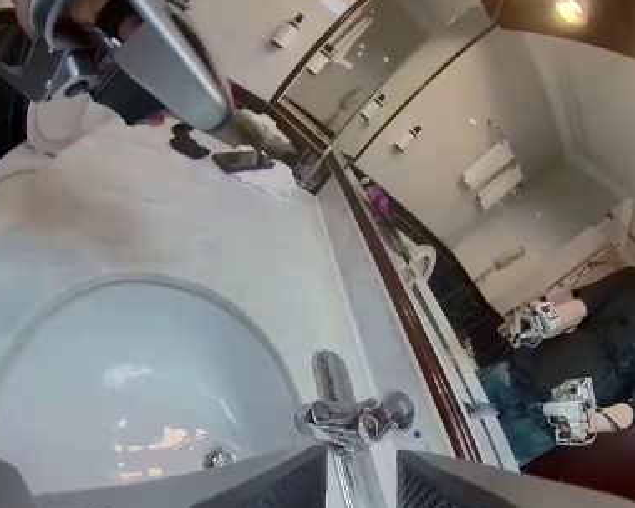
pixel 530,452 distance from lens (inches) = 18.8
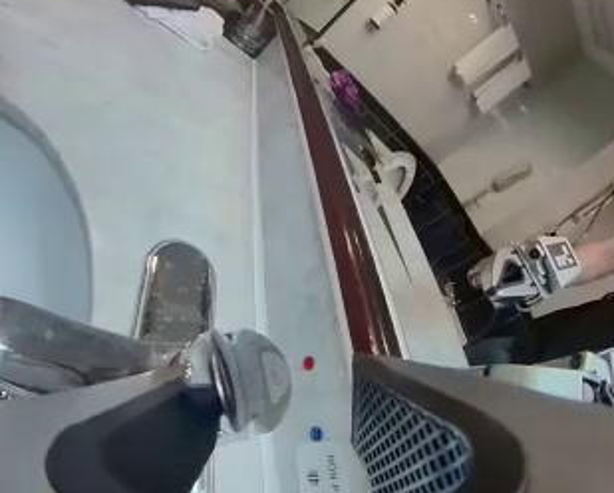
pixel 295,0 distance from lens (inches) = 38.2
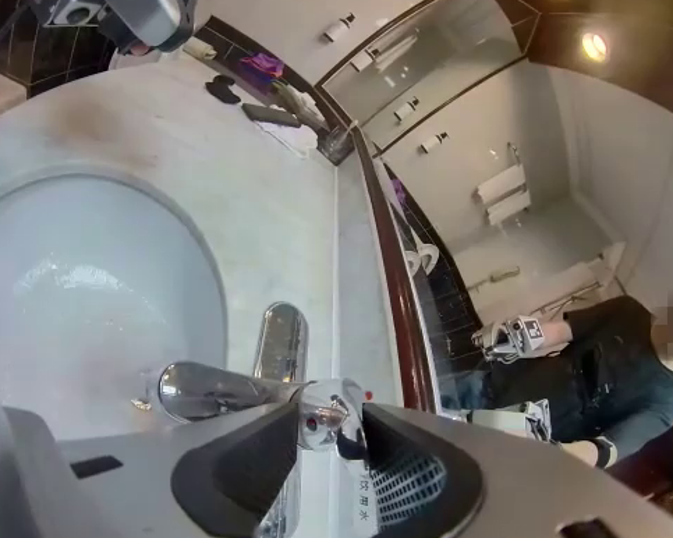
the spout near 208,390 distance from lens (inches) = 3.4
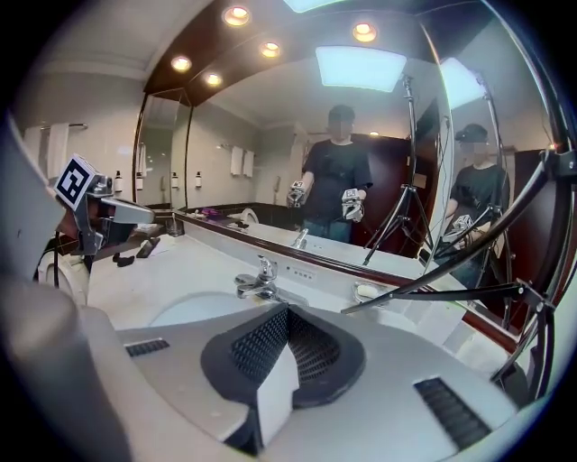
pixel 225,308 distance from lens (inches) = 13.7
